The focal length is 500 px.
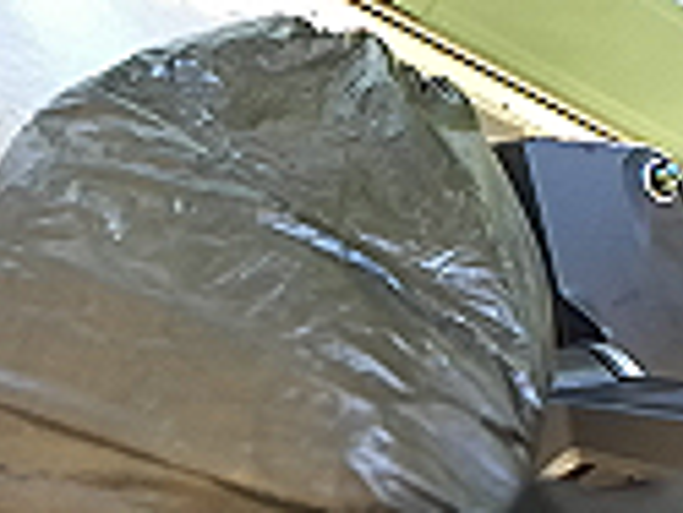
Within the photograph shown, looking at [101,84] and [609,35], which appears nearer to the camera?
[101,84]

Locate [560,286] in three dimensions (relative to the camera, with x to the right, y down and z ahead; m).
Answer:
(0.236, 0.033, 0.520)

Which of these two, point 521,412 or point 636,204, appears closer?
point 521,412

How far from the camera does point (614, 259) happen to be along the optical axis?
0.547 meters

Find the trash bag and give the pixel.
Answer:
[265, 275]

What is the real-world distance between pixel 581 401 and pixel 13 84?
763 mm

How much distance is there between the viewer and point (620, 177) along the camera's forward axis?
57.7 cm

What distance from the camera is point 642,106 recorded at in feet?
2.744

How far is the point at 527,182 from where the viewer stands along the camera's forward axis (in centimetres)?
55.9

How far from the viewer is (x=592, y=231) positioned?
1.804 feet

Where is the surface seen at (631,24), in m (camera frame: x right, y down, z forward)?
(0.423, -0.340, 0.696)

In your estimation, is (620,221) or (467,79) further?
(467,79)

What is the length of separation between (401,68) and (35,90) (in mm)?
654

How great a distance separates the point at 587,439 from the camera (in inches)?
10.08

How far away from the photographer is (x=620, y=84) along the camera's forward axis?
0.805 meters

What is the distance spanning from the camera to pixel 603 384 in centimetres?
38.2

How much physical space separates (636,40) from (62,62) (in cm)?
82.6

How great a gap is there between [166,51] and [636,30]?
754mm
